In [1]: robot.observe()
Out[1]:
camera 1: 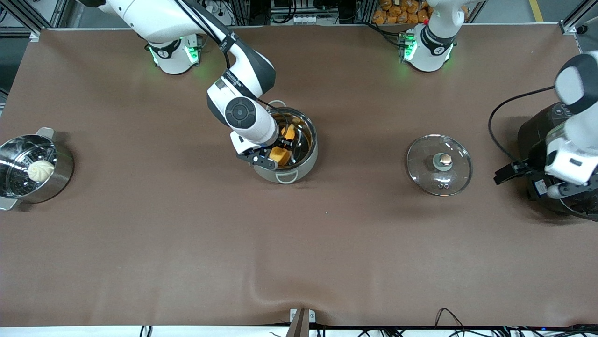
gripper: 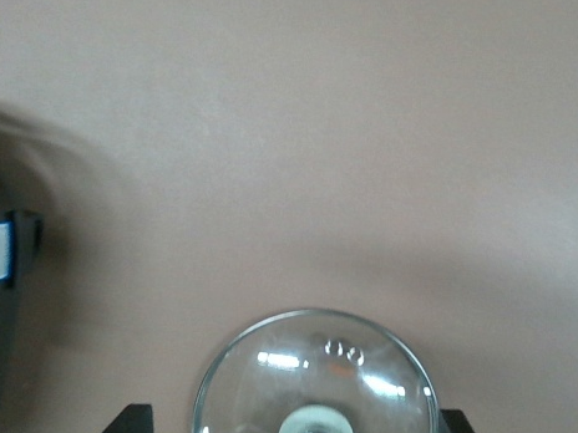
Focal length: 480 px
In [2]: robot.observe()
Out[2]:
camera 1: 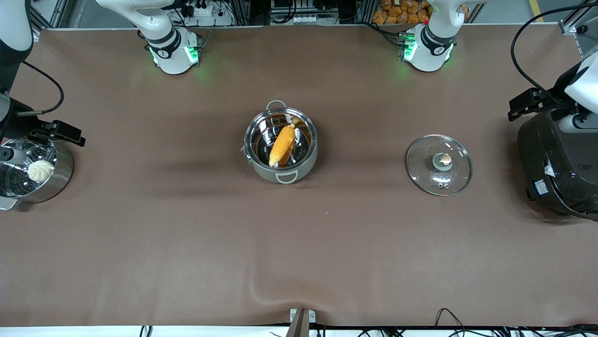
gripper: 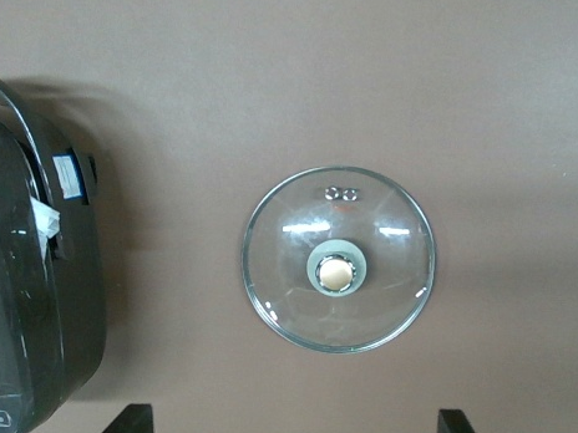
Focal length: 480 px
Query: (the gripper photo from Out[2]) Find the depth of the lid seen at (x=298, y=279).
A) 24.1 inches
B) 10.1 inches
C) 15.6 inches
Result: A
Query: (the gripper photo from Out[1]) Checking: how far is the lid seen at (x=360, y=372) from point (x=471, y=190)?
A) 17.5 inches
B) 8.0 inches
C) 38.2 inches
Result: B
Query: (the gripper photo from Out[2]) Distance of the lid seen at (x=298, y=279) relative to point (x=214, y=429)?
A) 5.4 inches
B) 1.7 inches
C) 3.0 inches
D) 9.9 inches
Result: D
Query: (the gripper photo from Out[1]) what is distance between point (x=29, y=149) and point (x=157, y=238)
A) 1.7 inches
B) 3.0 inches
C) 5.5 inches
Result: C
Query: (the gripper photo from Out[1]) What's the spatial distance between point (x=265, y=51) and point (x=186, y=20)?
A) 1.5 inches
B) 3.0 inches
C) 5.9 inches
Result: B
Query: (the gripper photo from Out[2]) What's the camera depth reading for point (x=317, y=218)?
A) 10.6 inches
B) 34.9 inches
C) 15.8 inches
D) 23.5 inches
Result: D
